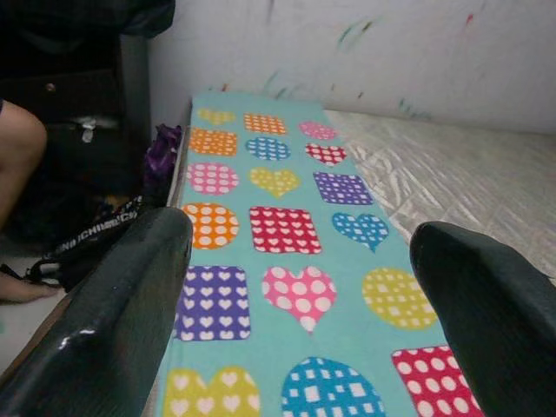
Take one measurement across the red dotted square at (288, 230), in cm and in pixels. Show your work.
Actual size ≈ 13.0 cm
Edges: (252, 229), (316, 231)
Size in pixels = √((316 - 252)² + (231 - 229)²) = 64 px
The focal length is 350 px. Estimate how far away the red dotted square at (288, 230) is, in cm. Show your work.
Distance from the camera = focal length × actual size / size in pixels = 350 × 13.0 / 64 = 71.1 cm
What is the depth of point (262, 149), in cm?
96.3
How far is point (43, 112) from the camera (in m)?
0.858
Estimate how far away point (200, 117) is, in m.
1.043
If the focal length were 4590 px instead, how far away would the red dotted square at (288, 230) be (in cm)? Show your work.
Distance from the camera = focal length × actual size / size in pixels = 4590 × 13.0 / 64 = 932.3 cm
